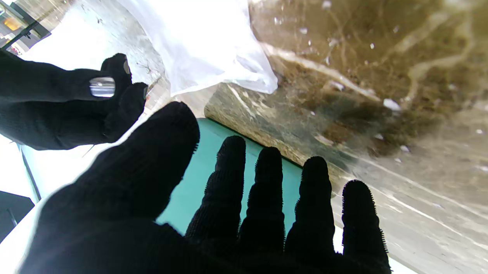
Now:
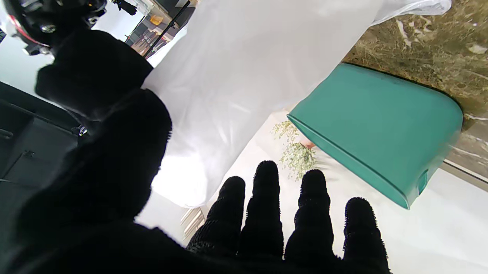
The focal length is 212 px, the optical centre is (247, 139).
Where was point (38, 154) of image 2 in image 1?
out of view
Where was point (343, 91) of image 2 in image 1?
[198, 159]
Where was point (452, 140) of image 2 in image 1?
hidden
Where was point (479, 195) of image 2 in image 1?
hidden
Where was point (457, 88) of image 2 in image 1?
hidden
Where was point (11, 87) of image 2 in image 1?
out of view
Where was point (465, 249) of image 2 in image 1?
out of view
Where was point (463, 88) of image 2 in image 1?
hidden
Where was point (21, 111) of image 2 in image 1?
out of view
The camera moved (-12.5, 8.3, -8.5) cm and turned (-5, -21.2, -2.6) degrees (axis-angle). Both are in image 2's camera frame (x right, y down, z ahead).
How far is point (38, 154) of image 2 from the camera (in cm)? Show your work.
Match in image 1: out of view, so can't triangulate
Depth ≈ 287.2 cm
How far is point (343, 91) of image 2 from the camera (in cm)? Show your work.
Match in image 1: (198, 159)
Lens distortion: small
Corrected for the turn = (198, 159) rotated by (5, 21.2, 2.6) degrees = (277, 140)
Disparity in x = 277 − 343 = -66 px
Pixels from centre = 277 − 247 = 30 px
Depth = (focal length × move right − pixels from centre × move ahead) ÷ disparity = (212 × (-12.5) − 30 × (-8.5)) ÷ (-66) = (-2650 − (-255)) ÷ (-66) = -2395 ÷ (-66) = 36.3 cm
